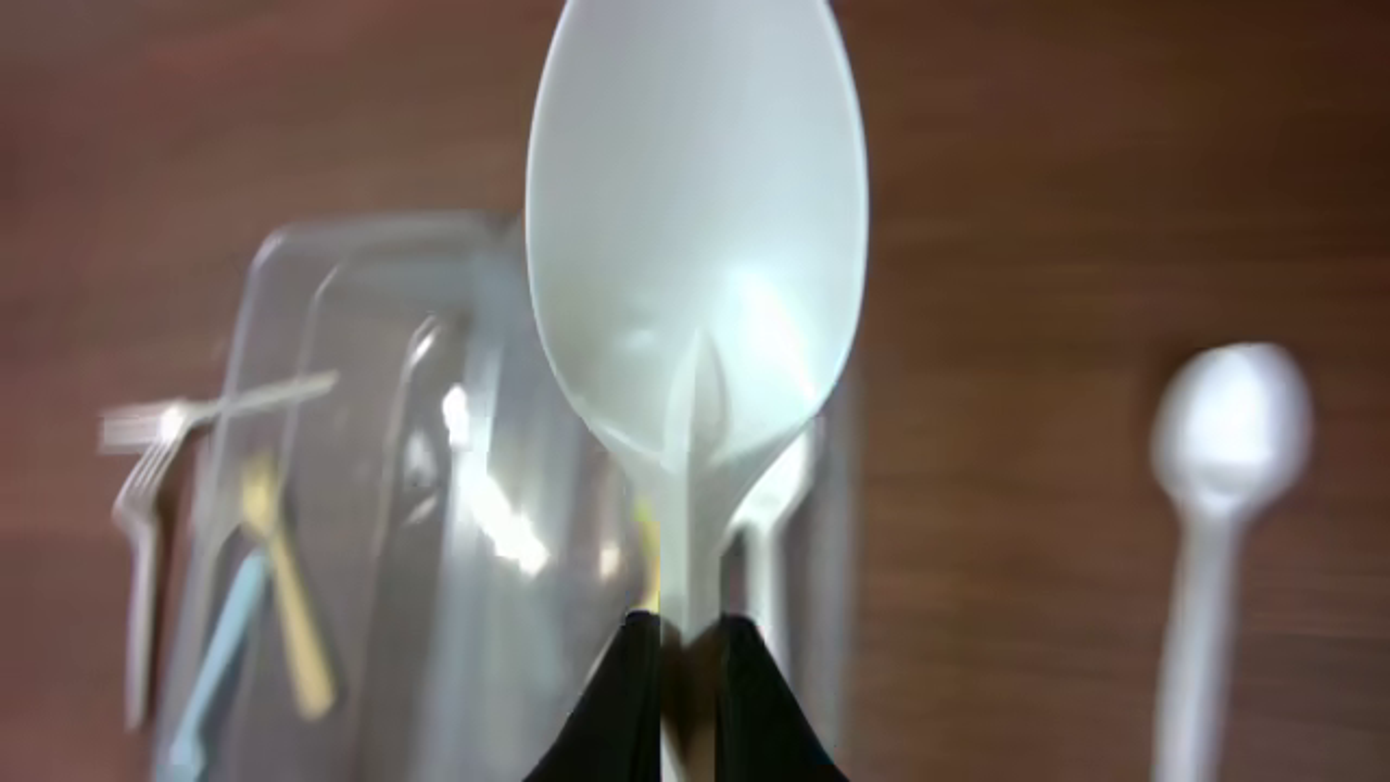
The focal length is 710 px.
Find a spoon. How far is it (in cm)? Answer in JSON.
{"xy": [1232, 415], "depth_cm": 27.1}
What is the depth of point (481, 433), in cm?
37.5
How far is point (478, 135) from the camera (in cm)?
41.9
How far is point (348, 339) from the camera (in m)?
0.417
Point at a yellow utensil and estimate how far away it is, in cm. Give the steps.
Location: (311, 674)
Opposite edges: (251, 460), (319, 718)
Size in the image = √((319 − 251)² + (718 − 460)²) = 267 px
True size ≈ 15.6 cm
Depth = focal length × true size ÷ size in the image = 710 × 15.6 ÷ 267 = 41.5 cm
